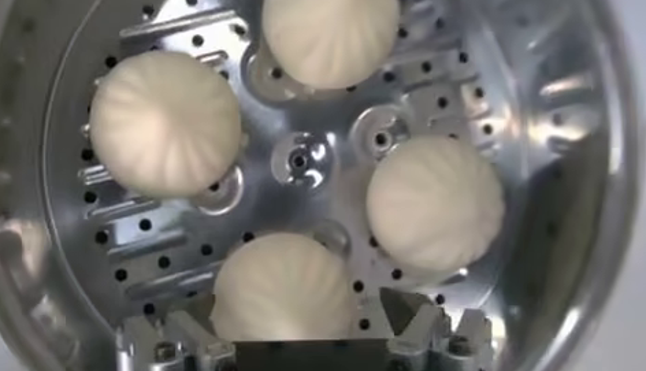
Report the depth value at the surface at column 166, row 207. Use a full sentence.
The camera is separated from the surface at column 166, row 207 by 245 mm.
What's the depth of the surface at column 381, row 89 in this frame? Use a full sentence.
The z-distance from the camera to the surface at column 381, row 89 is 268 mm.
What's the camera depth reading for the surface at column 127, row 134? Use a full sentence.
The camera is separated from the surface at column 127, row 134 by 201 mm.
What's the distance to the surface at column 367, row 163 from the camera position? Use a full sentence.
Relative to the camera, the surface at column 367, row 163 sits at a depth of 265 mm.
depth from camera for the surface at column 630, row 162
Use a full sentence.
The z-distance from the camera to the surface at column 630, row 162 is 225 mm.
